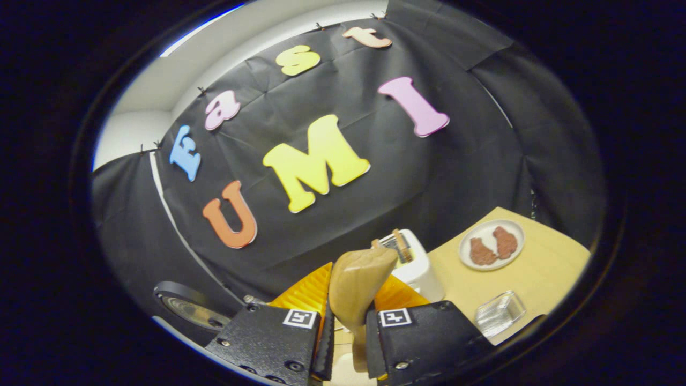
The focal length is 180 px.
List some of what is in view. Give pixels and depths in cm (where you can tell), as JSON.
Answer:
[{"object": "clear container", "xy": [499, 312]}, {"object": "wooden spoon", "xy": [358, 284], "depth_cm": 7.2}, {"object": "white plate", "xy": [490, 244]}]

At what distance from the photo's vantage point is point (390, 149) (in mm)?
595

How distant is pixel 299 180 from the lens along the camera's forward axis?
2.150 feet

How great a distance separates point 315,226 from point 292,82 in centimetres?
74.3

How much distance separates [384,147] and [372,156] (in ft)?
0.20

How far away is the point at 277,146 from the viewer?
0.65 m

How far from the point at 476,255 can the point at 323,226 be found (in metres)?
0.54

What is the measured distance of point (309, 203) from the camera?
2.150ft

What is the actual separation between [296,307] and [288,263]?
0.69 meters

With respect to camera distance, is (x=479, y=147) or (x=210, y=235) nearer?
(x=479, y=147)

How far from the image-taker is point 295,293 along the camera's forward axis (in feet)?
0.29

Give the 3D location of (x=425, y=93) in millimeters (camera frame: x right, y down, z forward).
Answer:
(326, -480, 531)

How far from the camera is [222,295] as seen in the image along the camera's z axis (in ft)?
1.84

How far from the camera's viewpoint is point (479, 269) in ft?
0.96

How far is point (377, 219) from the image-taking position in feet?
2.04

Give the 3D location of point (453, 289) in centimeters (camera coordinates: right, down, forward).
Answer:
(26.5, 25.8, 30.3)

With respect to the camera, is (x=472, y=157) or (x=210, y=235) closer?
(x=472, y=157)

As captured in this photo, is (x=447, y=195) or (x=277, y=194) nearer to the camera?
(x=447, y=195)
